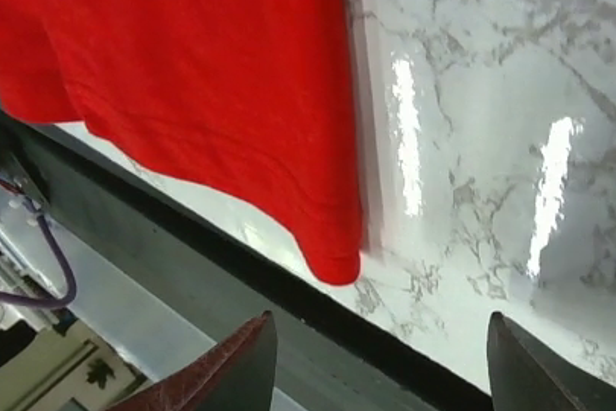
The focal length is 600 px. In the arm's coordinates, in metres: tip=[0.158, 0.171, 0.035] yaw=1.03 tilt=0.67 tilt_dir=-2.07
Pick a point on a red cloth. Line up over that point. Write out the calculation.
Red cloth: at (163, 12)
Spot straight below the gripper: (447, 255)
Offset right in the picture: about -0.093 m
Offset up in the picture: about 0.043 m
Picture right, in the arm's axes = (cos(yaw), sin(yaw)) = (cos(1.03), sin(1.03)) = (0.515, 0.857)
Picture up, in the arm's axes = (-sin(yaw), cos(yaw)) = (-0.857, 0.515)
Move = offset right * picture right + offset up * picture up = -0.093 * (0.515, 0.857) + 0.043 * (-0.857, 0.515) = (-0.085, -0.058) m
Goal = tip + move = (0.158, 0.171) + (-0.085, -0.058) = (0.073, 0.113) m
Distance to move = sqrt((-0.085)^2 + (-0.058)^2) = 0.103 m
Lined up to begin with (within 0.02 m)? 0.103 >= 0.02, so no
